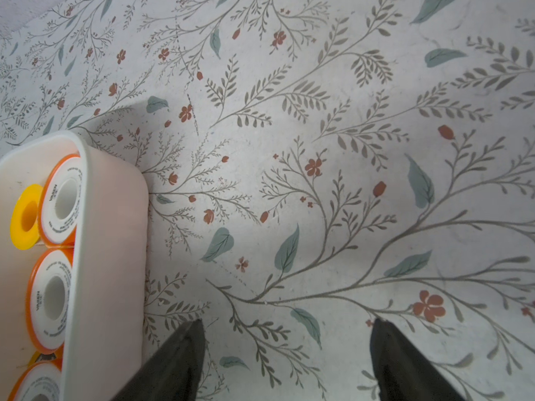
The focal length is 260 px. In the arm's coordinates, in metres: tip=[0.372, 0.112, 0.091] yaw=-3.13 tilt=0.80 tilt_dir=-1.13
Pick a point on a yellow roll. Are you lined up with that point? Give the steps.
Yellow roll: at (24, 227)
Going straight down, the gripper lands at: (336, 304)
Error right in the image: about -0.287 m
Error up in the image: about 0.051 m
Image right, in the arm's axes = (cos(yaw), sin(yaw)) = (cos(-3.13), sin(-3.13)) = (-1.000, -0.012)
Image up, in the arm's axes = (-sin(yaw), cos(yaw)) = (0.012, -1.000)
Move = error right * image right + error up * image up = -0.287 * (-1.000, -0.012) + 0.051 * (0.012, -1.000) = (0.288, -0.048) m
Goal = tip + move = (0.372, 0.112) + (0.288, -0.048) = (0.660, 0.064) m
Distance to move = sqrt(0.288^2 + (-0.048)^2) = 0.292 m
Lined up (within 0.02 m)? 0.292 >= 0.02, so no
